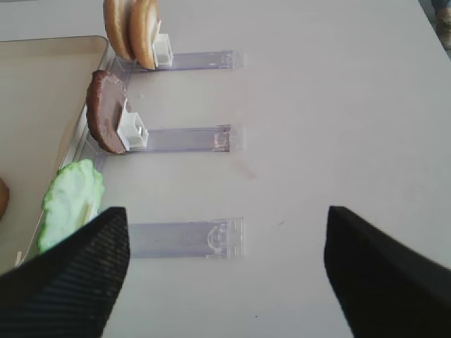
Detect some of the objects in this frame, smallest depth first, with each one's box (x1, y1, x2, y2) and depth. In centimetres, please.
clear plastic rail: [129, 218, 244, 258]; 33.8 cm
clear plastic rail: [74, 125, 242, 171]; 41.4 cm
toy burger bun: [104, 0, 136, 61]; 42.0 cm
toy burger bun: [129, 0, 160, 69]; 42.8 cm
beige tray: [0, 37, 108, 274]; 50.1 cm
clear plastic rail: [110, 50, 245, 86]; 50.2 cm

